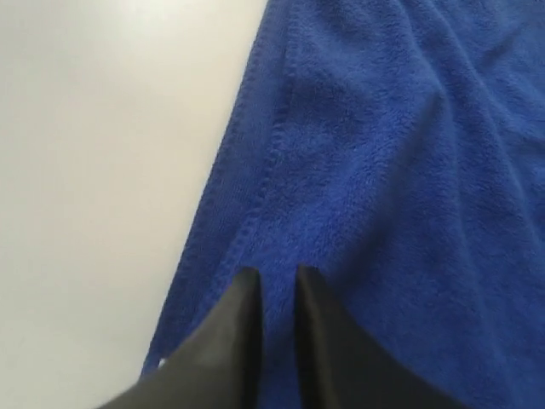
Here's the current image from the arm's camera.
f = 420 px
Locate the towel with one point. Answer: (384, 169)
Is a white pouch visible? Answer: no
